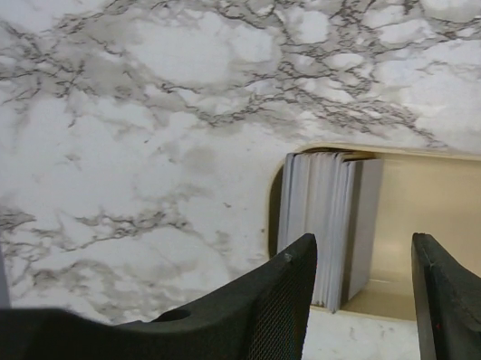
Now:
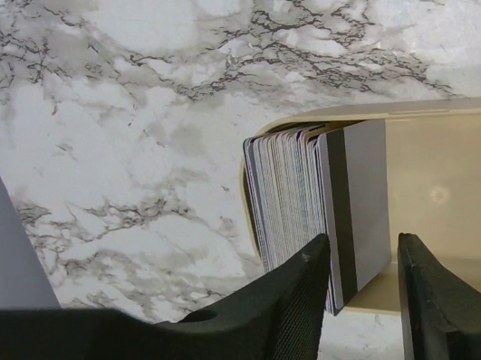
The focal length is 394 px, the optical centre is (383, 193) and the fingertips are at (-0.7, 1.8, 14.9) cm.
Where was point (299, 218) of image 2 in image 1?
[320, 230]
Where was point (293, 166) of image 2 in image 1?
[325, 184]
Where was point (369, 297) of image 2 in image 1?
[356, 306]
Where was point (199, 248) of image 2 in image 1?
[189, 261]
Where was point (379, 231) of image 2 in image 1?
[366, 252]
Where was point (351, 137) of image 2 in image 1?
[366, 166]
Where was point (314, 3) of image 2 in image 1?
[333, 61]
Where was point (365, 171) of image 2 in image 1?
[371, 198]
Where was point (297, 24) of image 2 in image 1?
[316, 75]
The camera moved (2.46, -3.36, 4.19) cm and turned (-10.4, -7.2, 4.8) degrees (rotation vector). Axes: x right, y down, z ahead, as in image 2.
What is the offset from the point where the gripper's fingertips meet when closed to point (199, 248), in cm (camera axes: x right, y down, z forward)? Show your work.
Match in image 1: (189, 261)
Lens distortion: small
Without the rotation = (189, 261) rotated by (10.4, 7.2, -4.8) degrees = (253, 200)
Parallax in x = 253 - 199 = 54 px
Pixels from centre = 253 - 383 = -130 px
Depth = (focal length * move right - pixels from centre * move ahead) / parallax = (394 * 2.46 - (-130) * 4.19) / 54 = (969.24 - (-544.7)) / 54 = 1513.94 / 54 = 28.0 cm
Right of the camera = (x - centre x) * depth / focal length = (199 - 383) * 28.0 / 394 = -13.1 cm
Down from the camera = (y - centre y) * depth / focal length = (248 - 193) * 28.0 / 394 = 3.9 cm
From the fingertips = (right, down, depth) - fingertips = (-13.1, 3.9, 28.0) - (-0.7, 1.8, 14.9) = (-12.4, 2.1, 13.1) cm
Would the fingertips close on that exact spot? no
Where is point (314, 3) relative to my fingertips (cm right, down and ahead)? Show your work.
Match in image 1: (333, 61)
Lens distortion: small
Without the rotation = (333, 61) rotated by (10.4, 7.2, -4.8) degrees = (366, -20)
Parallax in x = 366 - 314 = 52 px
Pixels from centre = 366 - 383 = -17 px
Depth = (focal length * move right - pixels from centre * move ahead) / parallax = (394 * 2.46 - (-17) * 4.19) / 52 = (969.24 - (-71.23)) / 52 = 1040.47 / 52 = 20.0 cm
Right of the camera ~ -3.5 cm
Down from the camera ~ -9.8 cm
From the fingertips = (right, down, depth) - fingertips = (-3.5, -9.8, 20.0) - (-0.7, 1.8, 14.9) = (-2.8, -11.6, 5.1) cm
Would the fingertips close on that exact spot? no
